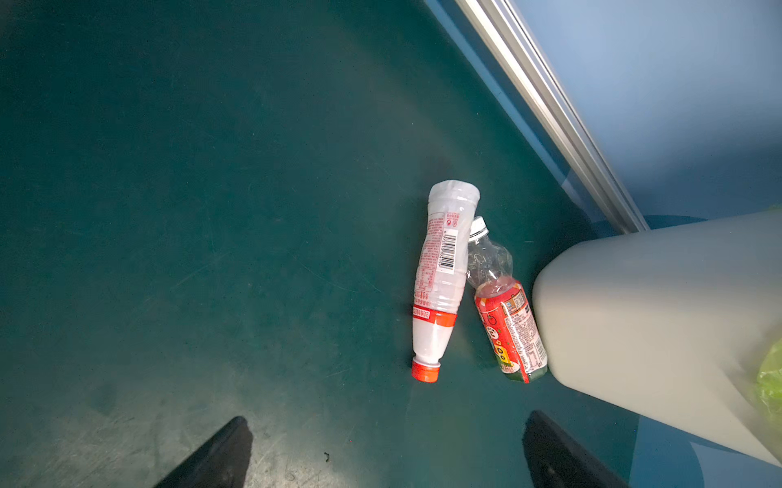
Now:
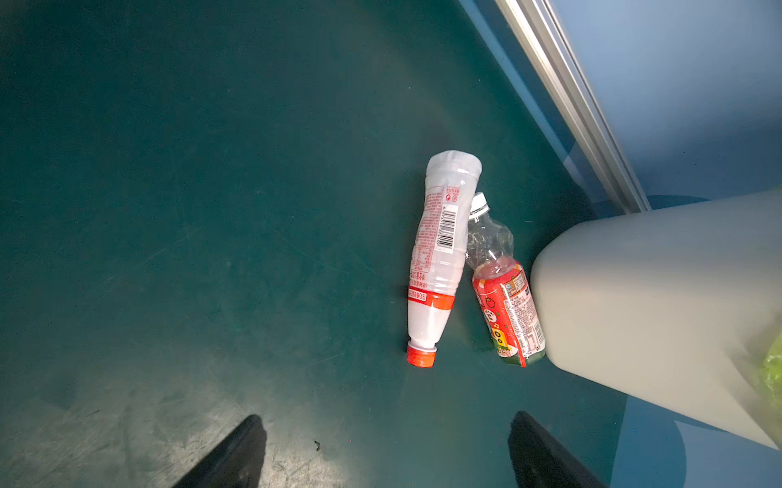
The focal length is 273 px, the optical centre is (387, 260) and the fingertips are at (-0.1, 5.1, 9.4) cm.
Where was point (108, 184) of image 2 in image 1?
[150, 217]
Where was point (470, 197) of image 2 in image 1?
[469, 221]
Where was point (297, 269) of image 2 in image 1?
[311, 289]
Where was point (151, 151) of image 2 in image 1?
[186, 189]
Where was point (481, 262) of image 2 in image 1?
[482, 281]
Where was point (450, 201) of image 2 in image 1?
[450, 225]
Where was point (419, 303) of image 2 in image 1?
[423, 321]
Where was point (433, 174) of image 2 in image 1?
[434, 201]
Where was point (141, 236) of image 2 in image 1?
[176, 261]
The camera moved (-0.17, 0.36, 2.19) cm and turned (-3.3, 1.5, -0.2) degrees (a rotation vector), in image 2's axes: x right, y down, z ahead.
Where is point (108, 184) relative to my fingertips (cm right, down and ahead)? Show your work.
In image 1: (150, 217)
Lens distortion: small
With the camera's turn undone = (150, 217) rotated by (3.3, -1.5, 0.2) degrees = (135, 199)
Shift in x = 135 - 108 = 27 px
Pixels from centre = 135 - 387 = -252 px
Depth = (focal length * move right - pixels from centre * move ahead) / shift = (273 * (-0.17) - (-252) * 2.19) / 27 = (-46.41 - (-551.88)) / 27 = 505.47 / 27 = 18.7 cm
Right of the camera: about -19.1 cm
Down from the camera: about -5.0 cm
Offset = (right, down, depth) - fingertips = (-19.1, -5.0, 18.7) - (-0.1, 5.1, 9.4) = (-19.0, -10.1, 9.3) cm
Between the fingers? no
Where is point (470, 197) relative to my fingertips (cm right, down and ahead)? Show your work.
In image 1: (469, 221)
Lens distortion: small
With the camera's turn undone = (469, 221) rotated by (3.3, -1.5, 0.2) degrees = (462, 205)
Shift in x = 462 - 470 = -8 px, too small to triangulate
Depth by eye: about 27.1 cm
Right of the camera: about 8.2 cm
Down from the camera: about -5.9 cm
Offset = (right, down, depth) - fingertips = (8.2, -5.9, 27.1) - (-0.1, 5.1, 9.4) = (8.3, -11.0, 17.7) cm
Between the fingers? no
